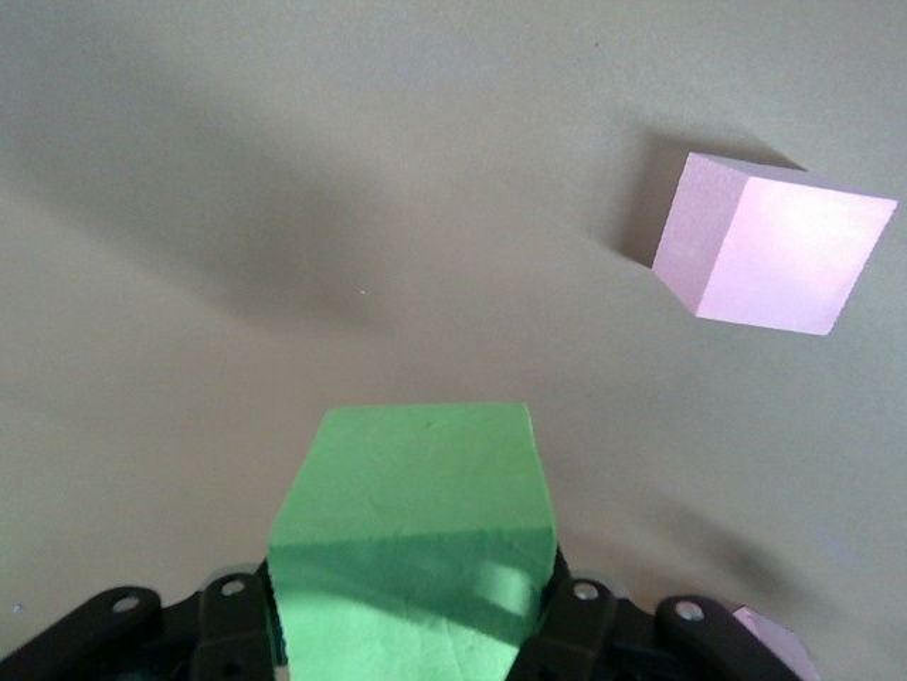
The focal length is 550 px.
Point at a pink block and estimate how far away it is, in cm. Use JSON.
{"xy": [767, 244], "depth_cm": 21.9}
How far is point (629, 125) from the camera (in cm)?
25.4
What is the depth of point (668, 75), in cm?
24.4
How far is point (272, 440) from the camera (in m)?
0.342
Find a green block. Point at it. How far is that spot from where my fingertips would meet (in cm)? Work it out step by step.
Where the fingertips would meet: pixel (423, 554), depth ≈ 16.4 cm
Green block: pixel (414, 545), depth ≈ 11.0 cm
Forward = object depth − fingertip depth = 11.0 − 16.4 = -5.4 cm
Right of the fingertips ≈ 0.2 cm
Down from the fingertips ≈ -2.2 cm
Total distance = √(forward² + right² + down²) = √((-5.4)² + 0.2² + (-2.2)²) = 5.8 cm
